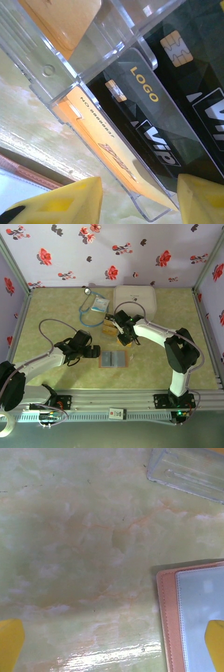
Which ways, and how much each, should the gripper shift so its fingertips land on the cards at <161, 128>? I need it in cm. Return JSON. Use signs: + is left and down and forward. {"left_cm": -0.9, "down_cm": -3.3, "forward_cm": -0.1}
